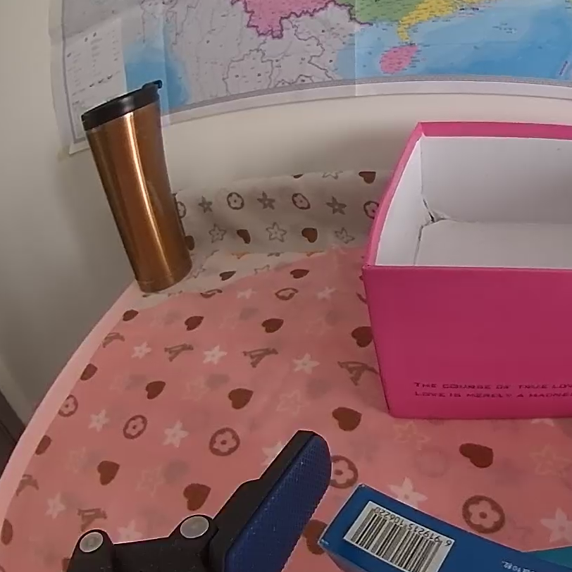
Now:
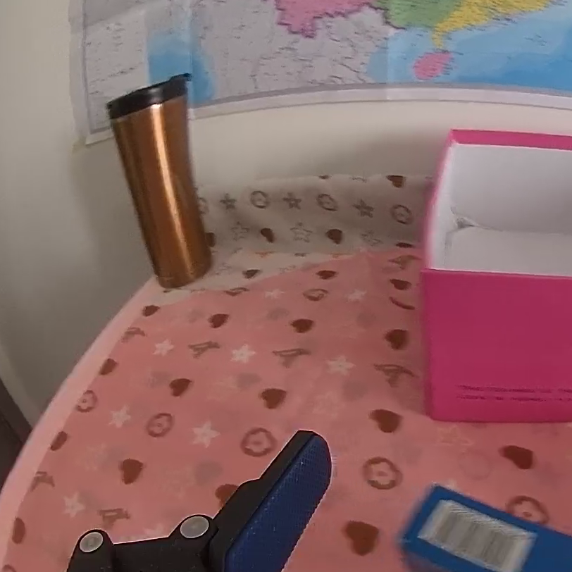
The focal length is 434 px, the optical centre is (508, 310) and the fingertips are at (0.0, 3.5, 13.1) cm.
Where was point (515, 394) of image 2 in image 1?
[472, 390]
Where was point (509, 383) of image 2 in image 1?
[466, 379]
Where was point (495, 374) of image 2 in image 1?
[446, 369]
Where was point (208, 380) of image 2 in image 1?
[181, 381]
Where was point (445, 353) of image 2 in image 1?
[398, 350]
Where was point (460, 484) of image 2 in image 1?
[414, 483]
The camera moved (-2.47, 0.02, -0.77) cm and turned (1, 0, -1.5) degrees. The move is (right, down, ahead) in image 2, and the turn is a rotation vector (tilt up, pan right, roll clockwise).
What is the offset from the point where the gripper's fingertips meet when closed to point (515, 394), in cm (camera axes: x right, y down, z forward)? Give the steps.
Match in image 1: (472, 390)
Lens distortion: small
Without the rotation = (472, 390) rotated by (-1, 0, 1.5) degrees = (470, 397)
Shift in x = 470 - 515 = -45 px
Pixels from centre = 470 - 508 = -38 px
Depth = (focal length * move right - pixels from centre * move ahead) / shift = (434 * (-2.47) - (-38) * (-0.77)) / (-45) = (-1071.98 - 29.26) / (-45) = -1101.24 / (-45) = 24.5 cm
Right of the camera = (x - centre x) * depth / focal length = (515 - 508) * 24.5 / 434 = 0.4 cm
Down from the camera = (y - centre y) * depth / focal length = (394 - 310) * 24.5 / 434 = 4.7 cm
Offset = (right, down, depth) - fingertips = (0.4, 4.7, 24.5) - (0.0, 3.5, 13.1) = (0.4, 1.2, 11.4) cm
Between the fingers? no
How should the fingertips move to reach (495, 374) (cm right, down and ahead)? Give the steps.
Match in image 1: (446, 369)
Lens distortion: small
Without the rotation = (446, 369) rotated by (-1, 0, 1.5) degrees = (444, 375)
Shift in x = 444 - 495 = -51 px
Pixels from centre = 444 - 508 = -64 px
Depth = (focal length * move right - pixels from centre * move ahead) / shift = (434 * (-2.47) - (-64) * (-0.77)) / (-51) = (-1071.98 - 49.28) / (-51) = -1121.26 / (-51) = 22.0 cm
Right of the camera = (x - centre x) * depth / focal length = (495 - 508) * 22.0 / 434 = -0.7 cm
Down from the camera = (y - centre y) * depth / focal length = (374 - 310) * 22.0 / 434 = 3.2 cm
Offset = (right, down, depth) - fingertips = (-0.7, 3.2, 22.0) - (0.0, 3.5, 13.1) = (-0.7, -0.3, 8.9) cm
Between the fingers? no
